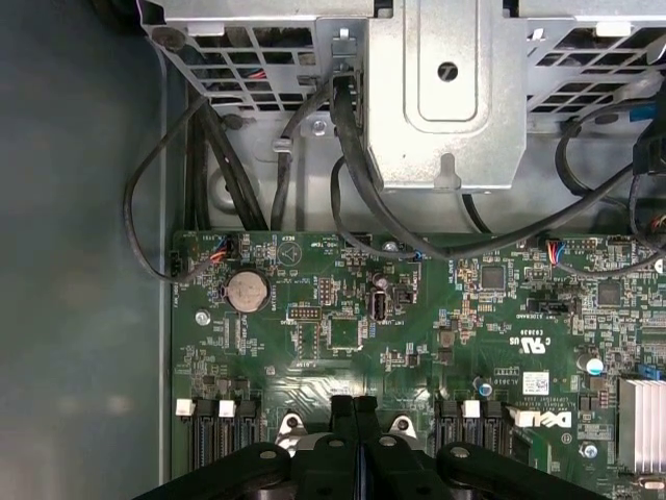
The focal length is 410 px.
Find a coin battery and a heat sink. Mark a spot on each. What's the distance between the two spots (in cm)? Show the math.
Coin battery: pixel (248, 293), depth ≈ 20.3 cm
Heat sink: pixel (640, 422), depth ≈ 19.4 cm
Gap in the image plane ≈ 19.7 cm
Depth gap = 20.3 − 19.4 = 0.9 cm
Distance = √(gap in the image plane² + depth gap²) = √(19.7² + 0.9²) = 19.7 cm
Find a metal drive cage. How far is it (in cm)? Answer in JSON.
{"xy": [447, 94], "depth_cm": 12.5}
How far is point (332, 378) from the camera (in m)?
0.208
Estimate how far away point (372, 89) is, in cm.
12.6
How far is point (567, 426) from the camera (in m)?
0.205
